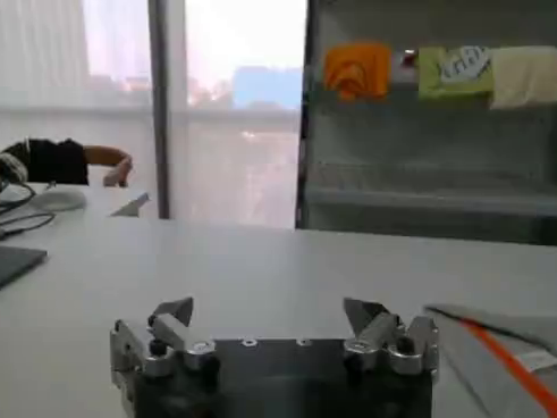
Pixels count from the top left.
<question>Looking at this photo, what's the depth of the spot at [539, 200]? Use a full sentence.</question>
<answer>From the look of it, the spot at [539, 200] is 118.7 centimeters from the camera.</answer>
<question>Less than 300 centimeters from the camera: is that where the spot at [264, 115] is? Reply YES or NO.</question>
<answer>YES</answer>
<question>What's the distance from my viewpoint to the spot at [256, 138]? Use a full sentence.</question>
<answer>The spot at [256, 138] has a depth from the camera of 176.1 centimeters.</answer>
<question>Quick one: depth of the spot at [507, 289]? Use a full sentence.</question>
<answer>The depth of the spot at [507, 289] is 48.9 centimeters.</answer>
